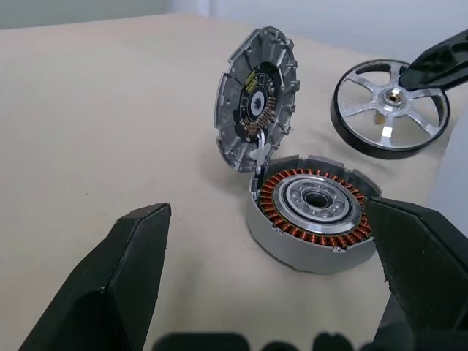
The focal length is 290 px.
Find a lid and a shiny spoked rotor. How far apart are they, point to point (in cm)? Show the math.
Lid: at (257, 89), depth ≈ 18.1 cm
Shiny spoked rotor: at (387, 124), depth ≈ 22.2 cm
Difference in the image plane ≈ 10.5 cm
Depth difference = 22.2 - 18.1 = 4.1 cm
Total distance = sqrt(difference in the image plane^2 + depth difference^2) = sqrt(10.5^2 + 4.1^2) = 11.3 cm
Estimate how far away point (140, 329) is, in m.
0.072
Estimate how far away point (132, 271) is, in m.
0.069
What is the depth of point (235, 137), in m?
0.176
